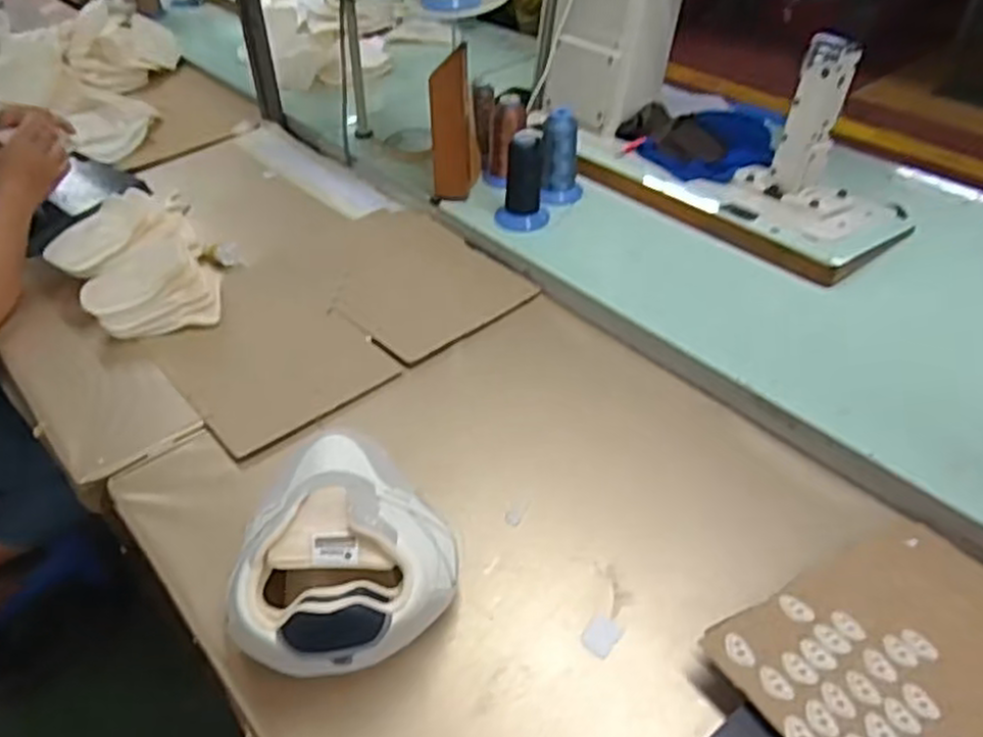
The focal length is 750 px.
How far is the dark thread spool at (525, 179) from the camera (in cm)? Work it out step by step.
Endpoints: (525, 127), (525, 231)
Actual size ≈ 13.3 cm
Size in pixels = 231 − 127 = 104 px
Distance = focal length × actual size / size in pixels = 750 × 13.3 / 104 = 95.9 cm
